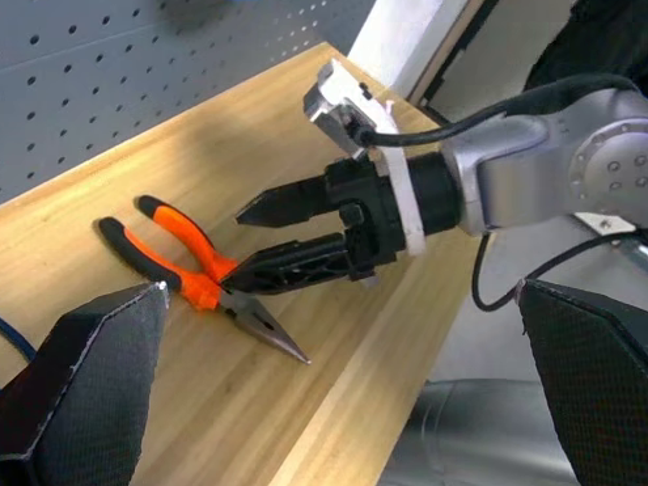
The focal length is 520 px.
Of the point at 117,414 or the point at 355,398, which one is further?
the point at 355,398

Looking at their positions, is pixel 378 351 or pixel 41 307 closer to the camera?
pixel 41 307

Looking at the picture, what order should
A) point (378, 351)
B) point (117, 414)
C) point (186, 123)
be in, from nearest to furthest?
point (117, 414)
point (378, 351)
point (186, 123)

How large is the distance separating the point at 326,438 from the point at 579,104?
23.7 centimetres

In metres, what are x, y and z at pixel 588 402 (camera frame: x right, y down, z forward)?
(0.042, 0.025, 0.082)

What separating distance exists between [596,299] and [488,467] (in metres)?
0.363

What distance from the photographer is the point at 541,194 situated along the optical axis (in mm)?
272

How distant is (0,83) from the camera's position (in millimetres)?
262

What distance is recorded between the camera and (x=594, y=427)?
80 mm

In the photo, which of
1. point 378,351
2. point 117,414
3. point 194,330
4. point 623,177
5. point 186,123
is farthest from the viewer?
point 186,123

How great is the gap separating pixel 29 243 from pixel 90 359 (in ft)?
0.936

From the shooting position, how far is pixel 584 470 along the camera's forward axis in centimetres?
8.2

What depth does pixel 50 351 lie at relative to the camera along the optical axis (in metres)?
0.069

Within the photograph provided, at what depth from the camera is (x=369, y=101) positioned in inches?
11.31

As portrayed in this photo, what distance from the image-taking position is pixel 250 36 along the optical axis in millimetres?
463

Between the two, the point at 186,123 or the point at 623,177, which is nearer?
the point at 623,177

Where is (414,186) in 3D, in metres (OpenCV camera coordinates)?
(0.049, -0.031, 0.285)

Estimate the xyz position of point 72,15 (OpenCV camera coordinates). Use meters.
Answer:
(-0.138, -0.125, 0.274)

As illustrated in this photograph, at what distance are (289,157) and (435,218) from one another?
0.683 ft

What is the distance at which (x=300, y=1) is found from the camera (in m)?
0.505

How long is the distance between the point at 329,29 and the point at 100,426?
2.019ft

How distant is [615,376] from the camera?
76 mm

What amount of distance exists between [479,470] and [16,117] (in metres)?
0.411
